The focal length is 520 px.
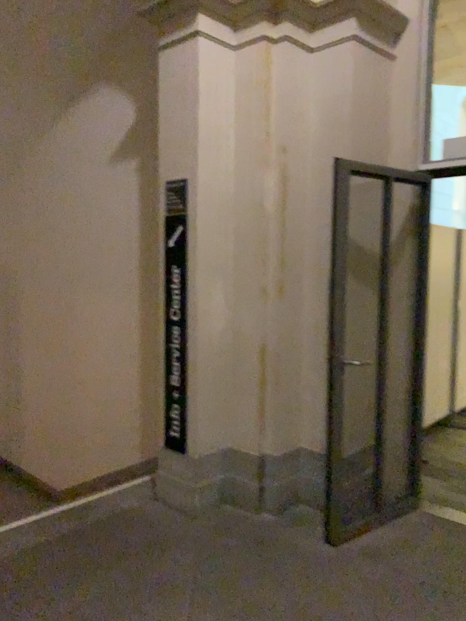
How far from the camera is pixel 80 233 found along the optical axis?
458 centimetres

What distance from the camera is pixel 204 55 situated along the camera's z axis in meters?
3.12

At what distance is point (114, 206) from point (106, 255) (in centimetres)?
41

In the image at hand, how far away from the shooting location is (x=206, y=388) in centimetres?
331

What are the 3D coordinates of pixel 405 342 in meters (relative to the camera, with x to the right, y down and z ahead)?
(1.13, 0.22, 3.43)

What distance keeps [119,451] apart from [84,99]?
119 inches

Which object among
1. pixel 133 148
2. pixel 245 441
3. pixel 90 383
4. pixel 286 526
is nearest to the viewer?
pixel 286 526

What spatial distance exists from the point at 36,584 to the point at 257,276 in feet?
6.63

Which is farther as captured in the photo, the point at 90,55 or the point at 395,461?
the point at 90,55

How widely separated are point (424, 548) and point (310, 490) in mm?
762

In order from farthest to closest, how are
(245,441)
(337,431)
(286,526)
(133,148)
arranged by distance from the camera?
(133,148) > (245,441) > (286,526) > (337,431)

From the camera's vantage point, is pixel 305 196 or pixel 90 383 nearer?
pixel 305 196

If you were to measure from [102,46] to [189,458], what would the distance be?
326cm

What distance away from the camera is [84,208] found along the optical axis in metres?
4.54

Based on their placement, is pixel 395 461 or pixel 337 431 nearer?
pixel 337 431

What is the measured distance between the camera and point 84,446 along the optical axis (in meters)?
4.69

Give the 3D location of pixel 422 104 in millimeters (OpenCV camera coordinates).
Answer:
(1193, -1295, 3303)

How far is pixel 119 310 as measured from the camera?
4332 millimetres

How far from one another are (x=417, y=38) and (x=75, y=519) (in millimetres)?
3663

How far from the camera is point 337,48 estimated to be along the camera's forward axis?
10.3 ft

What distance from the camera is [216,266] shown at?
10.8 feet

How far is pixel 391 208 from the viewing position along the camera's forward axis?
3.35m

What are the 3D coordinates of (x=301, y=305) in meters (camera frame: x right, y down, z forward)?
(0.42, -0.02, 3.28)
